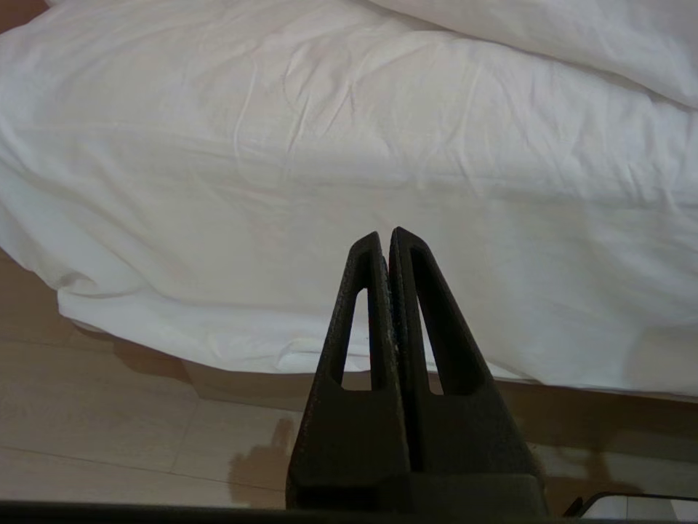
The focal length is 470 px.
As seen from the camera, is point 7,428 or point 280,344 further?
point 7,428

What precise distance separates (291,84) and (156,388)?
64.7cm

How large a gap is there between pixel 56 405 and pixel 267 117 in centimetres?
73.5

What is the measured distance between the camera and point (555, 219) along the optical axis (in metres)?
0.387

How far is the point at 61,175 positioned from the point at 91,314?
183 mm

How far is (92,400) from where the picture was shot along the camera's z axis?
2.752 ft

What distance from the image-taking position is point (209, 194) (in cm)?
43.0

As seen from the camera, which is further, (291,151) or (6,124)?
(6,124)

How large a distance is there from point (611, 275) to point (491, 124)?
16.8 centimetres

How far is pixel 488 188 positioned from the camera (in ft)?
1.251

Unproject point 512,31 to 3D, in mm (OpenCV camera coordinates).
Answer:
(146, -205, 425)

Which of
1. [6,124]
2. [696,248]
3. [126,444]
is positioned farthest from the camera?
[126,444]

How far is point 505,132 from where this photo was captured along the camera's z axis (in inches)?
14.87

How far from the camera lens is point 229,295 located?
0.513 meters

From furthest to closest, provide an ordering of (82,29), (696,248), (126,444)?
(126,444)
(82,29)
(696,248)

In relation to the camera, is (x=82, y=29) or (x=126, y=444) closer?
(x=82, y=29)

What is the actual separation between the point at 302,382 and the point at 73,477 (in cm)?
40.0

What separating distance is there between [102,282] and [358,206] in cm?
32.0

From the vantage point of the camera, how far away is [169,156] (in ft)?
1.367

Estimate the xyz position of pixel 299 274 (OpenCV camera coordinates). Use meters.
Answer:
(-0.050, 0.012, 0.477)

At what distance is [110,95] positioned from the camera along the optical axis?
433mm

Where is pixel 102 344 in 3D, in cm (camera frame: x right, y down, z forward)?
(-48.0, 16.1, 91.6)

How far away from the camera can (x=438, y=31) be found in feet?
1.531
